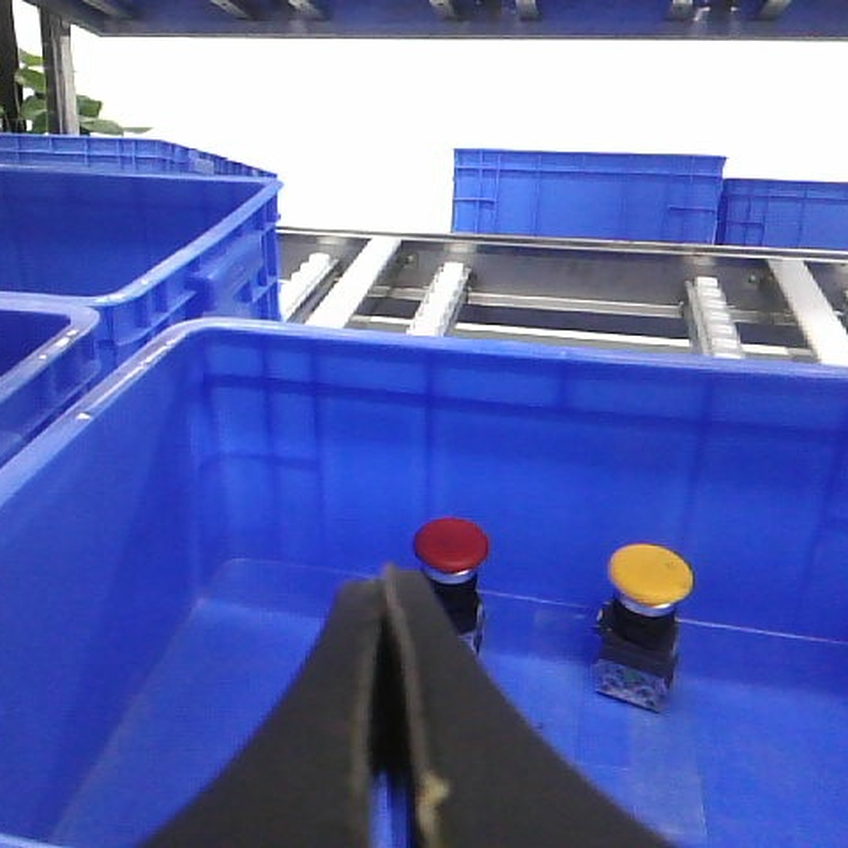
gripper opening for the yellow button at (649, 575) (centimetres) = 3.6
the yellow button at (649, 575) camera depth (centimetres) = 40.1
